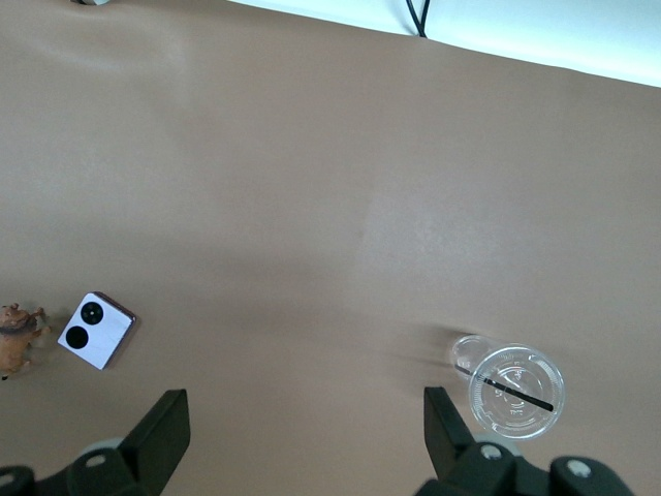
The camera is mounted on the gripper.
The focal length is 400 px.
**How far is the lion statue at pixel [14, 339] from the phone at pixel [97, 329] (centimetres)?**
About 9.8 centimetres, straight-line.

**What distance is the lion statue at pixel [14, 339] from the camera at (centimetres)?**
The camera is 51.9 centimetres from the lion statue at pixel [14, 339].

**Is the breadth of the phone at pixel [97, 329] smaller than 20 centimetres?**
yes

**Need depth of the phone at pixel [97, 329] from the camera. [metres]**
Looks like 0.543 metres.

